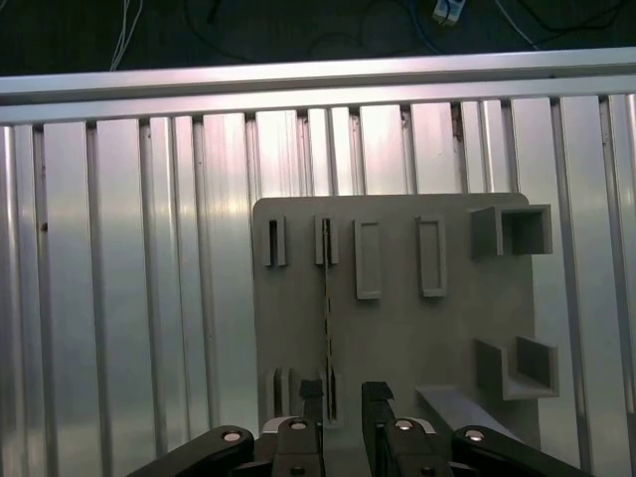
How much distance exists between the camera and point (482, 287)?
29.0cm

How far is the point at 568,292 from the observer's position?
30.0 cm

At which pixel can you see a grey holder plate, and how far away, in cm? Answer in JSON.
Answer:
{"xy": [397, 339], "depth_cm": 28.6}

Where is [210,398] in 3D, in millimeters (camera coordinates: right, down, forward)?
(-78, 114, 289)

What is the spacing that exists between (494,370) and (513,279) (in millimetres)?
71

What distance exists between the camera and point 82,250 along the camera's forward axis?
290 mm

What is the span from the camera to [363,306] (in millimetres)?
286

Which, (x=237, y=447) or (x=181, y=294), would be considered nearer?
(x=237, y=447)

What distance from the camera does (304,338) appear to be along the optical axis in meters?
0.285

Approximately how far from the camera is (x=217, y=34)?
45.15 inches

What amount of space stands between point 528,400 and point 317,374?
158mm

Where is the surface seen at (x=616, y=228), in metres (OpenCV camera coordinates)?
(0.234, -0.013, 0.304)

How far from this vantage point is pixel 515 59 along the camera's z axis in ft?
1.000

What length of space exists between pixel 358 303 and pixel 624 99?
26.5 cm

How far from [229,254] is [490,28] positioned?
4.115 ft

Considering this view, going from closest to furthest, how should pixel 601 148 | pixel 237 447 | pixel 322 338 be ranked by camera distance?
pixel 237 447 → pixel 322 338 → pixel 601 148

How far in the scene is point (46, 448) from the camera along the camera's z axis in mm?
282

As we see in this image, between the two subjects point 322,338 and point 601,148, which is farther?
point 601,148
